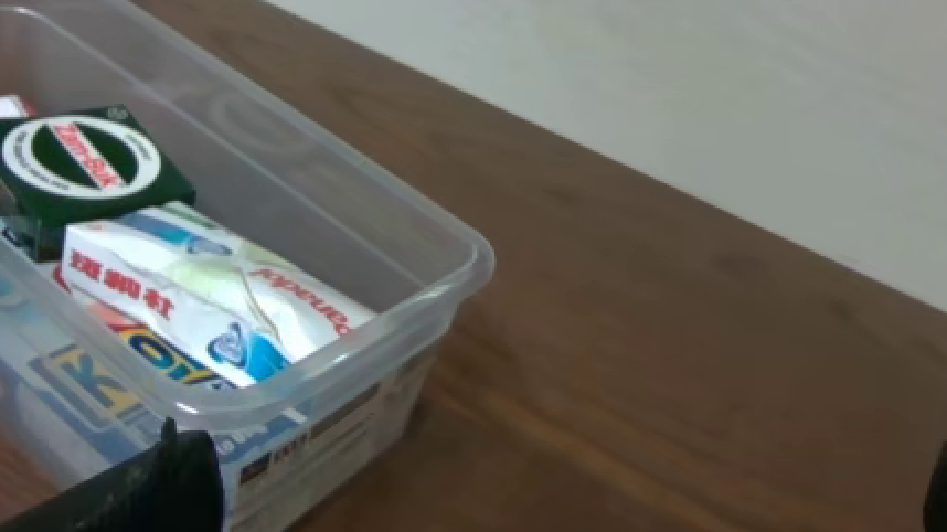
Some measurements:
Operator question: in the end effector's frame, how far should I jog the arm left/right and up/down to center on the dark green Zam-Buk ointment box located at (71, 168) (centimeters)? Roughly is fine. Move the gripper 21 centimeters to the left and 3 centimeters down.
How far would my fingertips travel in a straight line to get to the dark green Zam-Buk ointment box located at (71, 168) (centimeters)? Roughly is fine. Close to 29 centimeters.
